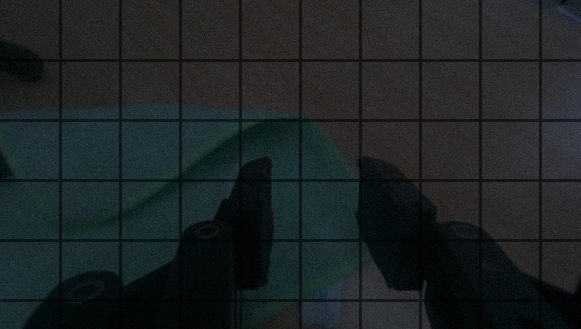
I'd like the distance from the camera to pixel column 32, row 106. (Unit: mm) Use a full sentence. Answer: Pixel column 32, row 106 sits 213 mm from the camera.
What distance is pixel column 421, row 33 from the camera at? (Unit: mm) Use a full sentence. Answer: Measured from the camera, pixel column 421, row 33 is 246 mm away.
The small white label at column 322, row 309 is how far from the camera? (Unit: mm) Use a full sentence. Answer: The depth of the small white label at column 322, row 309 is 151 mm.
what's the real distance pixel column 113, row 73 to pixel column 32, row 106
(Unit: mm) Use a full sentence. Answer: The distance separating pixel column 113, row 73 and pixel column 32, row 106 is roughly 59 mm.
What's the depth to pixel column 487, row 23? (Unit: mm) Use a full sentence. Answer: The depth of pixel column 487, row 23 is 252 mm.
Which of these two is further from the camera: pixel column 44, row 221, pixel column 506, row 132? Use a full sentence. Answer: Checking pixel column 44, row 221 against pixel column 506, row 132, the farther from the camera turns out to be pixel column 506, row 132.
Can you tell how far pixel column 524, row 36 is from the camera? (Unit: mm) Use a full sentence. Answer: In this image, the depth of pixel column 524, row 36 is roughly 245 mm.
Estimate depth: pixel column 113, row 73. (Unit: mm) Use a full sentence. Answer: From the lens, pixel column 113, row 73 is about 226 mm away.
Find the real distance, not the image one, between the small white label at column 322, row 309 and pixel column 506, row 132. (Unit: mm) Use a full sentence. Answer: The vector from the small white label at column 322, row 309 to pixel column 506, row 132 has a length of 169 mm.
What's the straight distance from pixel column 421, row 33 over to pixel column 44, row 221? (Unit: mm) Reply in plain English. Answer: Straight-line distance, pixel column 421, row 33 to pixel column 44, row 221: 295 mm.
